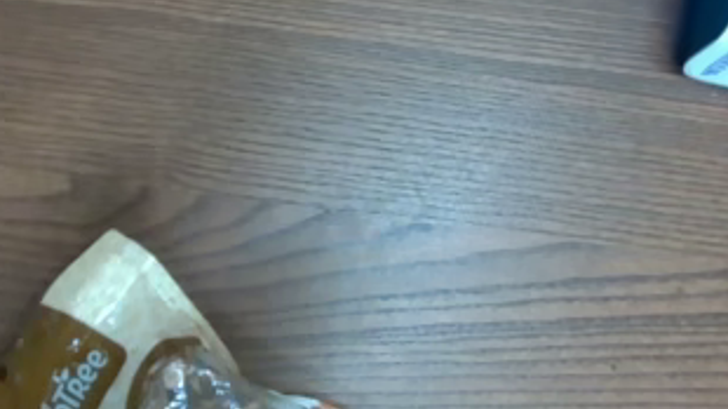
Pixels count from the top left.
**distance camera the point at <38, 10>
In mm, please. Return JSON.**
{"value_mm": 388}

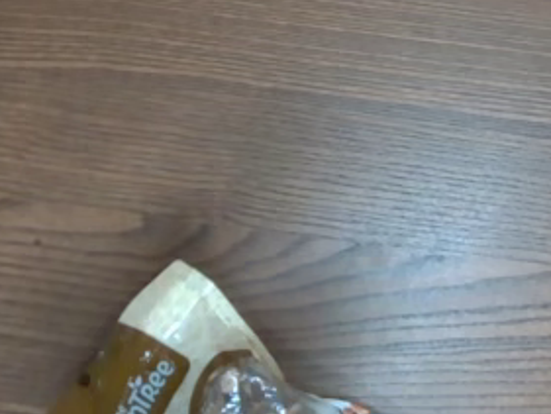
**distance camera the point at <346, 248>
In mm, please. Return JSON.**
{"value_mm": 396}

